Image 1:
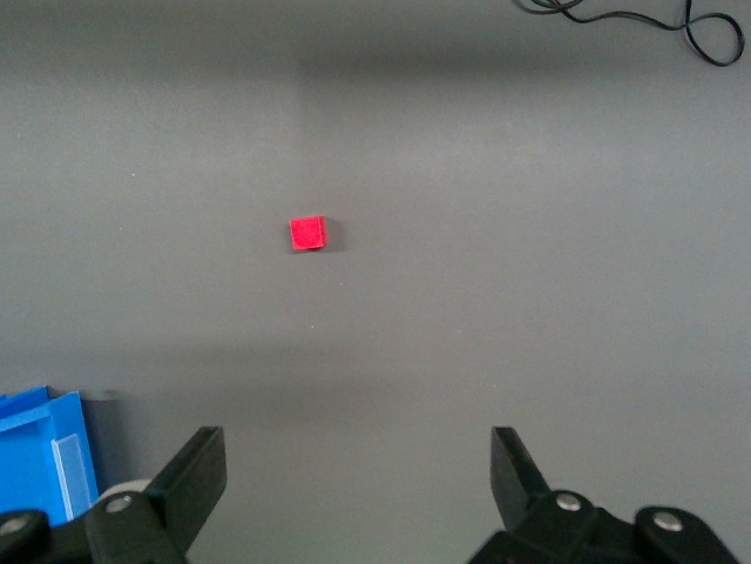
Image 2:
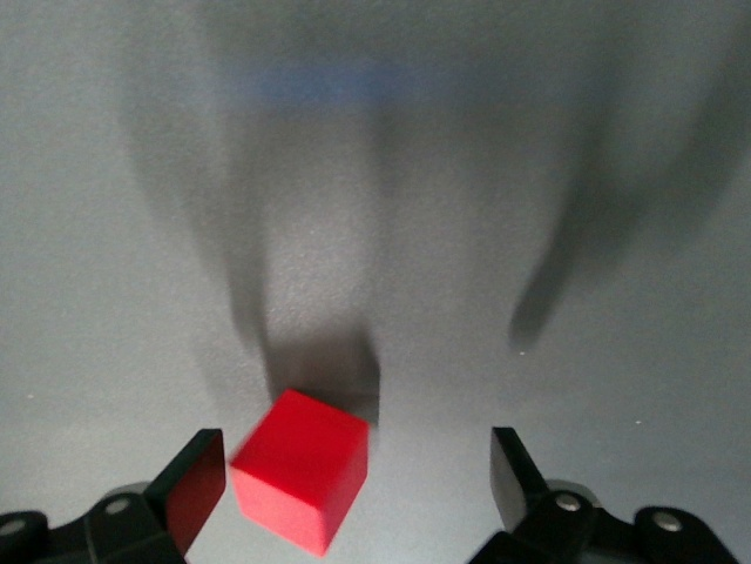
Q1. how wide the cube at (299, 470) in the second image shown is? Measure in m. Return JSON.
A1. {"value_m": 0.043}

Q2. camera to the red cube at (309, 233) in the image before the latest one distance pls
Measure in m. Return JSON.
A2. {"value_m": 0.563}

